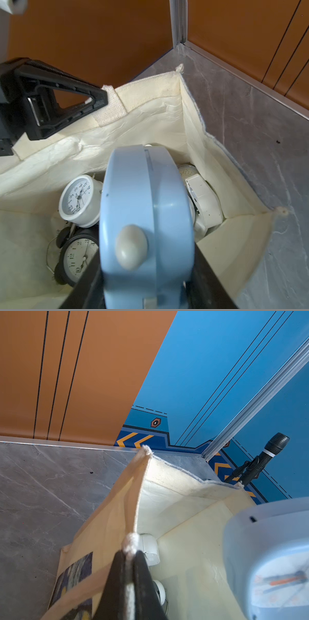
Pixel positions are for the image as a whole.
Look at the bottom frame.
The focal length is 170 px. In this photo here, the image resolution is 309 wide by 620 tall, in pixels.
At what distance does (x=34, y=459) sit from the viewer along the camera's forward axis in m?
0.412

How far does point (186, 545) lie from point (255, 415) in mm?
889

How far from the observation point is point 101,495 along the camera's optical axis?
0.459 metres

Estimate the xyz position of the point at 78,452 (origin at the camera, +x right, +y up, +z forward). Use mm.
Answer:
(-235, 38, 507)

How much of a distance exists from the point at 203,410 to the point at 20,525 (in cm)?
75.8

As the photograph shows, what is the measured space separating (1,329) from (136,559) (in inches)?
17.89

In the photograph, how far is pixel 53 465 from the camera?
1.411 feet

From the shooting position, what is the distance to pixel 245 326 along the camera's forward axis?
58.4cm

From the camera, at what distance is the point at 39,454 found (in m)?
0.427

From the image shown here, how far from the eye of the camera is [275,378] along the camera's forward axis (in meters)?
0.846

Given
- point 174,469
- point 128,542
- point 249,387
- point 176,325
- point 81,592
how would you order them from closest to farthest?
point 128,542 < point 81,592 < point 174,469 < point 176,325 < point 249,387

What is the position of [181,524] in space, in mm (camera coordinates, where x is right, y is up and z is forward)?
(43, -92, 298)

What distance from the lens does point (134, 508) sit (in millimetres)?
117

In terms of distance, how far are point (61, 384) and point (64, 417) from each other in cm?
9.6

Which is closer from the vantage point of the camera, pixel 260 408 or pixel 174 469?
pixel 174 469

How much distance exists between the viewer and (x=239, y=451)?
3.375 feet

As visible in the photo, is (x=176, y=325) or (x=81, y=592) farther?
(x=176, y=325)
